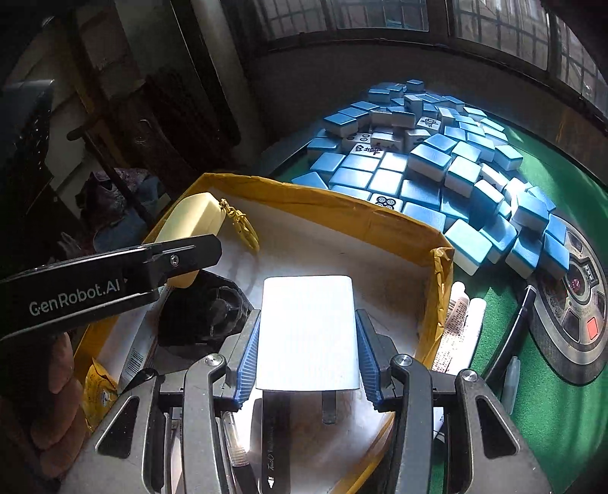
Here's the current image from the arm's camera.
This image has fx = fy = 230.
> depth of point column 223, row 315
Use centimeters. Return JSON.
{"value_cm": 13.3}
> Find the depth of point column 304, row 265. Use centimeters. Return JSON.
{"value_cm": 17.4}
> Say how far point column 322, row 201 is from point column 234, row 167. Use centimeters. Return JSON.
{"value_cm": 85.4}
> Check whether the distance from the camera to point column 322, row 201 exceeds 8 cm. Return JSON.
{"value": true}
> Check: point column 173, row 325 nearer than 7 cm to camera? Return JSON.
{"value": false}
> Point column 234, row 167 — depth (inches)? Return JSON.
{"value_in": 34.8}
